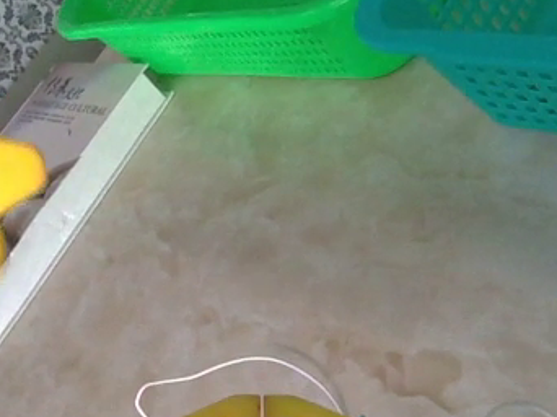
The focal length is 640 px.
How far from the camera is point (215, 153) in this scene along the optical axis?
49.8 cm

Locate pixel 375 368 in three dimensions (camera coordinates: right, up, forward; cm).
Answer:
(4.8, -8.1, 32.7)

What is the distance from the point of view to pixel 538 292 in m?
0.31

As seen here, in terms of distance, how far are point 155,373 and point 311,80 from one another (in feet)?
0.79

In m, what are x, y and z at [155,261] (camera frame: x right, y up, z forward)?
(-0.089, -0.038, 0.463)

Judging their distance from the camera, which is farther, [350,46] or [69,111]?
[69,111]

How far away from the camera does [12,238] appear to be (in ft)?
1.66

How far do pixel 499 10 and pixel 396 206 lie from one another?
4.98 inches

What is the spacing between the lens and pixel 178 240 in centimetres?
46.4

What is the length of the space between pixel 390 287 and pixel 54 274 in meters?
0.30

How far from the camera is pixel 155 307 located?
43.6 centimetres

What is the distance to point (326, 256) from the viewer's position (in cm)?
38.4

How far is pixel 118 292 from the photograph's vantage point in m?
0.47

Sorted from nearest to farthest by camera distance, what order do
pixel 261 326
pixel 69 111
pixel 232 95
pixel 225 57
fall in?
pixel 261 326
pixel 225 57
pixel 232 95
pixel 69 111

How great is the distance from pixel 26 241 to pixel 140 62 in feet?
0.64

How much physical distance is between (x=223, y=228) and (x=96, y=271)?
0.12 meters

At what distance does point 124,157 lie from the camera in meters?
0.55

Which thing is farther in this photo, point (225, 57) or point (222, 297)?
point (225, 57)

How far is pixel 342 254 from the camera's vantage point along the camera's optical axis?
0.38 metres

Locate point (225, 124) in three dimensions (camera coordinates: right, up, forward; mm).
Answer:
(-43, 68, 514)

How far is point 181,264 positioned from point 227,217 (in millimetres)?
46

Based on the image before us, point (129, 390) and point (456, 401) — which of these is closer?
point (456, 401)

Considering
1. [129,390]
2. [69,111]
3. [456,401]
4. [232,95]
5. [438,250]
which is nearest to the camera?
[456,401]
